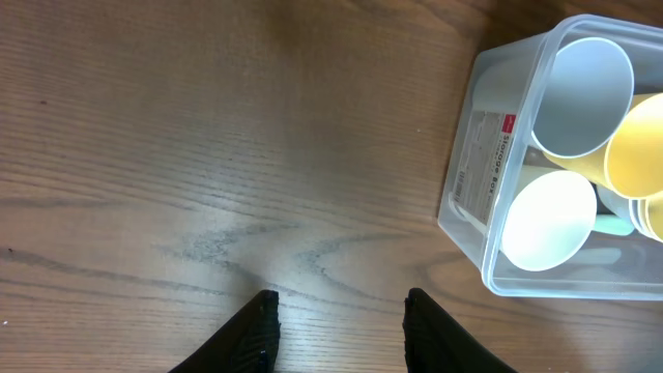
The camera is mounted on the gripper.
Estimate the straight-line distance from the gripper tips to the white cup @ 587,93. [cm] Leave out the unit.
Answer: 25.3
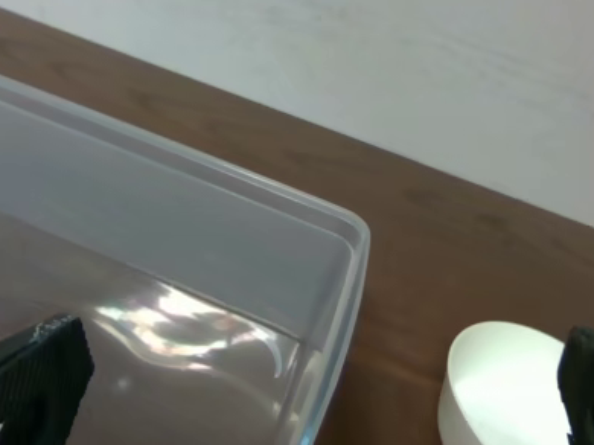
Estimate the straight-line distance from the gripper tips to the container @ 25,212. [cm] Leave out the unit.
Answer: 32.9
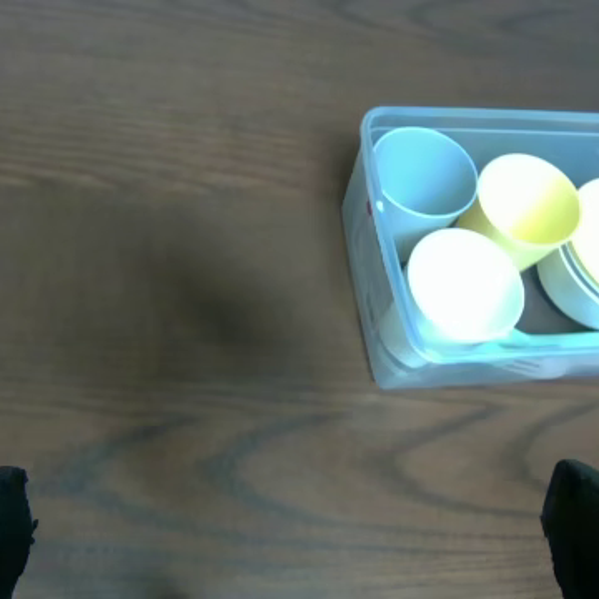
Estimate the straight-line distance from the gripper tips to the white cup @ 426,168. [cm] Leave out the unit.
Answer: 34.3
